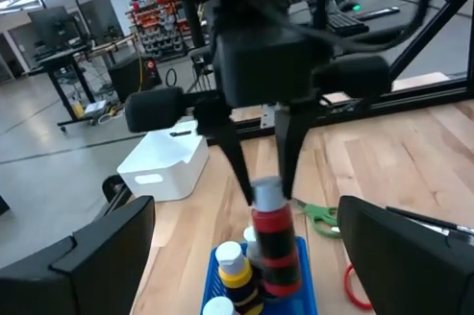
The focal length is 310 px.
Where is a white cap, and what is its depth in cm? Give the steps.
Position in the image: (222, 307)
Edges: (203, 310), (234, 310)
Size in pixels = 234 - 203 = 31 px
Real size: about 2.6 cm
Distance from the camera = focal length * real size / size in pixels = 310 * 2.6 / 31 = 26.0 cm
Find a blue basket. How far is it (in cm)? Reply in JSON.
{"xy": [292, 309], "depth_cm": 34.7}
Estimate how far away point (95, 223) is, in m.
0.082
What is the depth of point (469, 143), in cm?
50.7
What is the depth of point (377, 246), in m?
0.085
